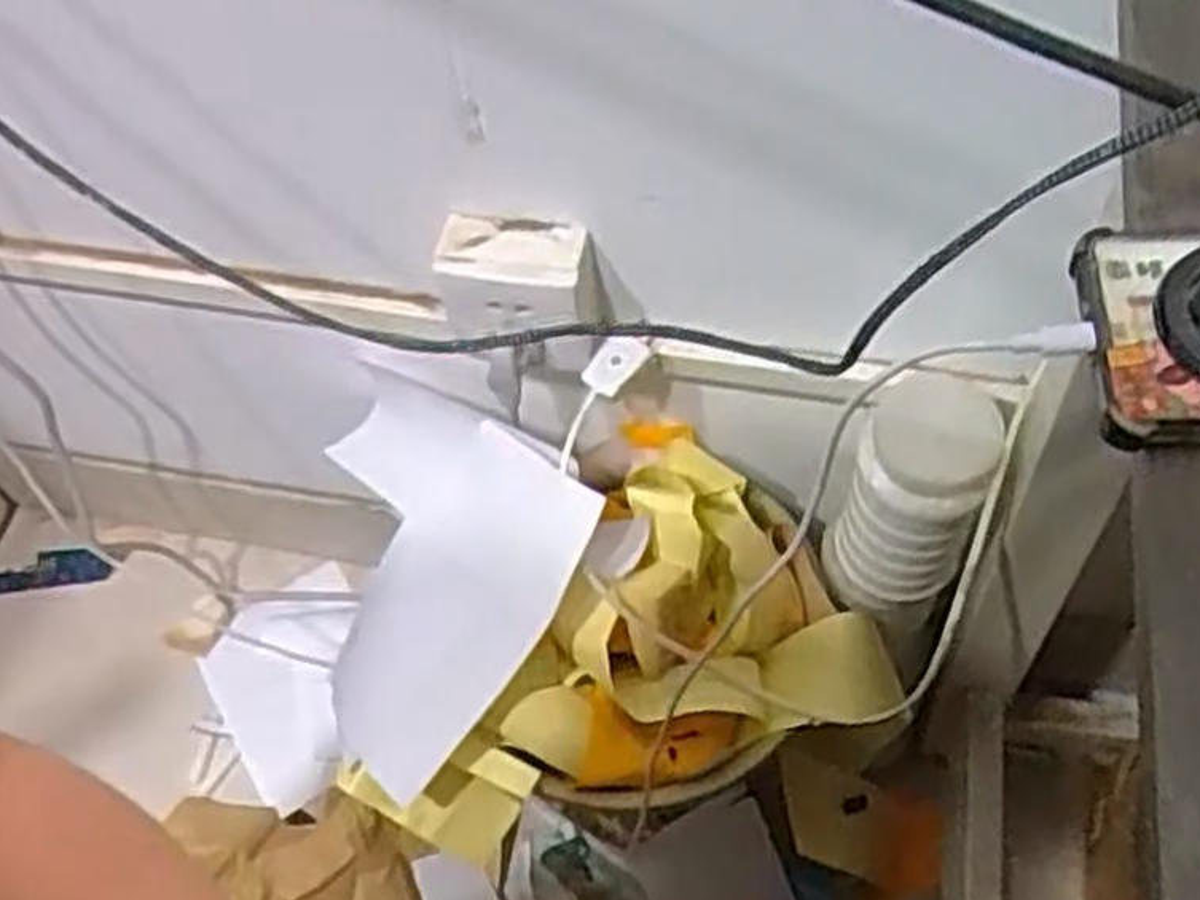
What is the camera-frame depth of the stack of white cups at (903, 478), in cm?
75.8
